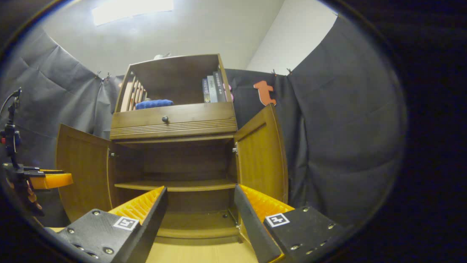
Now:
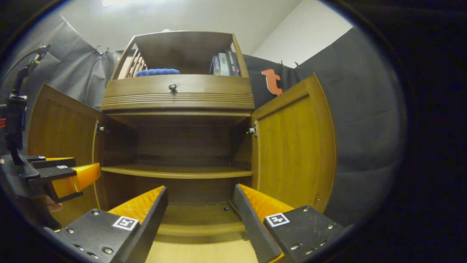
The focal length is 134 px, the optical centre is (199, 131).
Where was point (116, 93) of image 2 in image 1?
[120, 124]
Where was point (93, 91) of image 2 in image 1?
[100, 118]
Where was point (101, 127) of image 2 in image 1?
[112, 153]
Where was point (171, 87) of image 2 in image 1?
[164, 119]
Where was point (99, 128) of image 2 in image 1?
[110, 154]
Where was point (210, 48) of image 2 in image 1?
[199, 71]
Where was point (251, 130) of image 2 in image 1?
[234, 150]
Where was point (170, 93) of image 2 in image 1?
[164, 124]
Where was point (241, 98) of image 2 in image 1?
[225, 122]
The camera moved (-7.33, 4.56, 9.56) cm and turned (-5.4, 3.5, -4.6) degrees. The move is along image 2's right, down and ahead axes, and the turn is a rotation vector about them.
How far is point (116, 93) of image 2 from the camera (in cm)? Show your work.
Match in image 1: (120, 124)
Lens distortion: too large to triangulate
Depth by eye ≈ 39.0 cm
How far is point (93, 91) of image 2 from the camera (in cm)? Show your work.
Match in image 1: (100, 118)
Lens distortion: too large to triangulate
Depth by eye ≈ 66.9 cm
